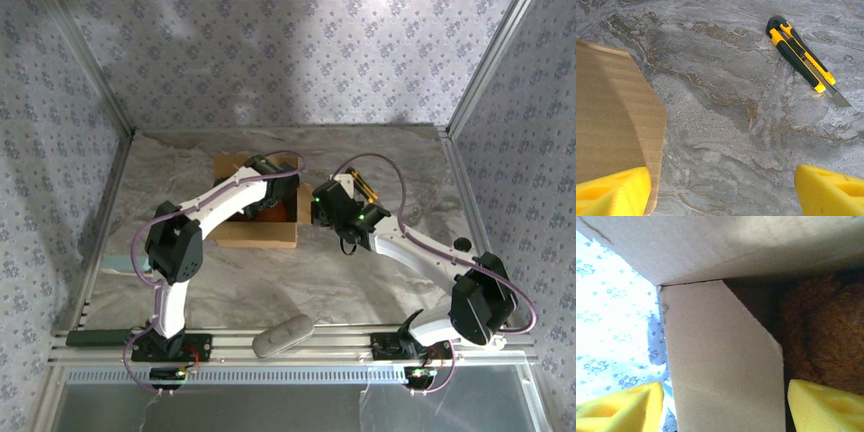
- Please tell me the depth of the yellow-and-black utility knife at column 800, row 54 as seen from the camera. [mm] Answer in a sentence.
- The photo places the yellow-and-black utility knife at column 800, row 54 at a depth of 260 mm.
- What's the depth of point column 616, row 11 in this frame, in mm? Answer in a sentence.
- The depth of point column 616, row 11 is 320 mm.
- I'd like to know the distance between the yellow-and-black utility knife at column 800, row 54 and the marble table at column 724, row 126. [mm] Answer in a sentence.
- The actual distance between the yellow-and-black utility knife at column 800, row 54 and the marble table at column 724, row 126 is close to 156 mm.
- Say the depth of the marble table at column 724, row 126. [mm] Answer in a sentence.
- The depth at the marble table at column 724, row 126 is 248 mm.
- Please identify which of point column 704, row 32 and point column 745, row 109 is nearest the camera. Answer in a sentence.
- Between point column 704, row 32 and point column 745, row 109, the lens is nearest to point column 745, row 109.
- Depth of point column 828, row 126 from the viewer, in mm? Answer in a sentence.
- The distance from the camera to point column 828, row 126 is 243 mm.
